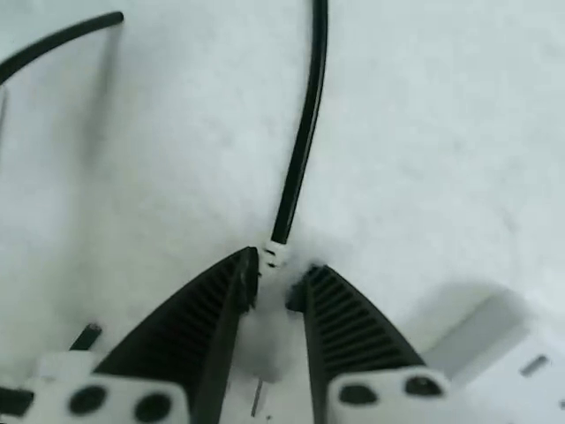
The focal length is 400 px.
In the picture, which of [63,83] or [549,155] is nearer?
[549,155]

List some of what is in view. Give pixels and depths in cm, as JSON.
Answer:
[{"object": "white two-prong plug", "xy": [272, 256], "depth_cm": 11.9}, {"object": "white outlet socket", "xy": [508, 354], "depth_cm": 9.0}]

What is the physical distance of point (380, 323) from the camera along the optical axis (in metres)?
0.10

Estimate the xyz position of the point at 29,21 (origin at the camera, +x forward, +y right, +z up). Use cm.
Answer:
(12.0, -7.9, 5.8)

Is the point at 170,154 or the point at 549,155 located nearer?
the point at 549,155

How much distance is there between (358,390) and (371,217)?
4.8cm

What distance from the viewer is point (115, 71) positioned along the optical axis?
0.12 metres

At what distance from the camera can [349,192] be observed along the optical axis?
0.361 ft

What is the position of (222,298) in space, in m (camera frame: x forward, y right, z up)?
(0.106, -0.018, -0.023)

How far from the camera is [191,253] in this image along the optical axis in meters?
0.12

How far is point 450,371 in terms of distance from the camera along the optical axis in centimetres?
10.2

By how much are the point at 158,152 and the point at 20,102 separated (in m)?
0.05

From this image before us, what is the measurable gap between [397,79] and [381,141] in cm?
1.6

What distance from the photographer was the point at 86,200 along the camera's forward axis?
0.425 ft

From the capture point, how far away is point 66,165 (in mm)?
128

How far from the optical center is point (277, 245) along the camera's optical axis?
118mm

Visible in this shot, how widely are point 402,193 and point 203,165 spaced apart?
57mm
